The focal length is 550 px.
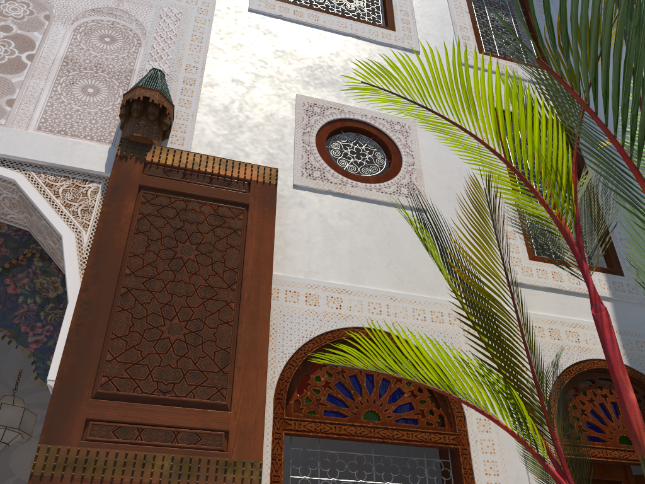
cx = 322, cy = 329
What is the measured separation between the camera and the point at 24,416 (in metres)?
2.78

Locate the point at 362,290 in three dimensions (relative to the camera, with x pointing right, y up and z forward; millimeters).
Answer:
(144, 138, 1987)

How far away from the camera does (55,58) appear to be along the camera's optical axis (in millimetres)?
2172

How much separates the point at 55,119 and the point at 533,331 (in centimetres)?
194

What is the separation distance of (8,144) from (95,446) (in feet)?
3.79

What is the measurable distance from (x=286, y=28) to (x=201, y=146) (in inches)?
38.3

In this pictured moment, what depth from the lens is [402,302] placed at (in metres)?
2.01

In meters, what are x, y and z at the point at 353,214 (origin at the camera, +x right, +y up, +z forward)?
(0.12, 0.45, 2.18)

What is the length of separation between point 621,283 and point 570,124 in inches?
56.5

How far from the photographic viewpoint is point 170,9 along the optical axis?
2514 mm

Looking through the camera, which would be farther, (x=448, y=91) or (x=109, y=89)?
(x=109, y=89)

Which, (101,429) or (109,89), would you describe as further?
(109,89)

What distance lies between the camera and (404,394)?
1.86 m

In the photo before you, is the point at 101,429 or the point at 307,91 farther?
the point at 307,91

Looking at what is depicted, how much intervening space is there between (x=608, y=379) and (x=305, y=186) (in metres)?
1.39

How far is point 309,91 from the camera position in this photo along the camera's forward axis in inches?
97.9

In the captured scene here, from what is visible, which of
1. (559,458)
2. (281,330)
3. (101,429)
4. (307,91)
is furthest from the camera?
(307,91)

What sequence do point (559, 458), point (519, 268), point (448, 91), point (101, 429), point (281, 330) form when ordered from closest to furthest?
point (559, 458) < point (101, 429) < point (448, 91) < point (281, 330) < point (519, 268)

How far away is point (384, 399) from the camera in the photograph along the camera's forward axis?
5.95 feet

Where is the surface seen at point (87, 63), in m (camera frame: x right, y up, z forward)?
(-0.94, 1.06, 2.21)

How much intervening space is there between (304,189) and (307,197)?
0.14 ft

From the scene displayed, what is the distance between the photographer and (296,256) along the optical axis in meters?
2.00

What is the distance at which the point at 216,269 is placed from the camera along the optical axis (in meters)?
1.80
